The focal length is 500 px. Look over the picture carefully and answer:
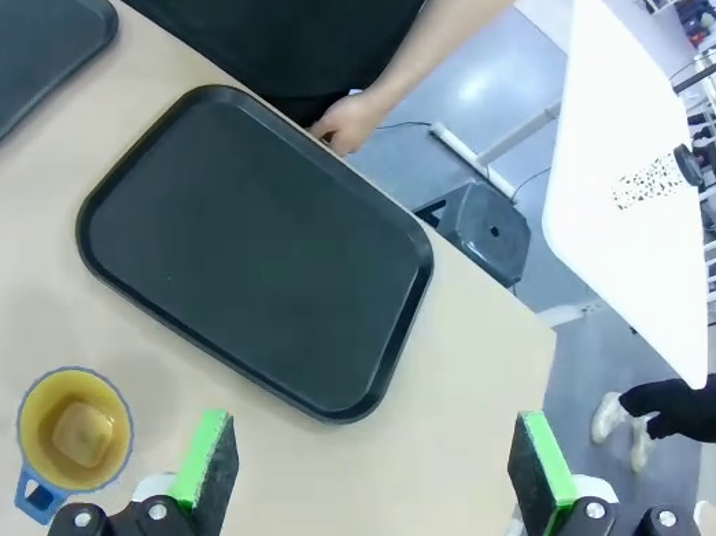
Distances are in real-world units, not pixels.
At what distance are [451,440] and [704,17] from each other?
225.42 inches

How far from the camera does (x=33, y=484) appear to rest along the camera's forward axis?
315mm

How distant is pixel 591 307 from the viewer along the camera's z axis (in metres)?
0.983

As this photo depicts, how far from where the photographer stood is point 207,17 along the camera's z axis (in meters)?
0.509

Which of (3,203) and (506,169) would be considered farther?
(506,169)

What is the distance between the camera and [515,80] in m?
2.520

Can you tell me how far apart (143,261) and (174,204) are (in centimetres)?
6.6

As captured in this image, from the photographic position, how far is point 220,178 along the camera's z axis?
495 mm

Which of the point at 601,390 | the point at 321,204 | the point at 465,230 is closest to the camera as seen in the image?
the point at 321,204

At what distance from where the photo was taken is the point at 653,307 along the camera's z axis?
33.82 inches

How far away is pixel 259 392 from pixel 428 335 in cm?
21.2

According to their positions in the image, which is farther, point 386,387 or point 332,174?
point 332,174

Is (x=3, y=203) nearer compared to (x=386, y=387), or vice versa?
(x=3, y=203)

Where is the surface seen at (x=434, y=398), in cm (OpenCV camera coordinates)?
(8.5, 14.5, 53.6)

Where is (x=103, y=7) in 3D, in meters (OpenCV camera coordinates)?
(-0.304, -0.312, 0.478)

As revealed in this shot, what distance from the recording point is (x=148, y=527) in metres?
0.081

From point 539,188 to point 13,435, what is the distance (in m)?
2.296

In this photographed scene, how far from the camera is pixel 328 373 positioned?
0.481m

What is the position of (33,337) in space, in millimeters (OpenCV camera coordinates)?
(-280, 56, 360)

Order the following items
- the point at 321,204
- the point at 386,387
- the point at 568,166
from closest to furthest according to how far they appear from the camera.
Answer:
the point at 386,387 < the point at 321,204 < the point at 568,166

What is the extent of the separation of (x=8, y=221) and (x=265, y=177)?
0.270 metres

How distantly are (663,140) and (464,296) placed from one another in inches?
39.02

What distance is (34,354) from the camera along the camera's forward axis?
356 mm
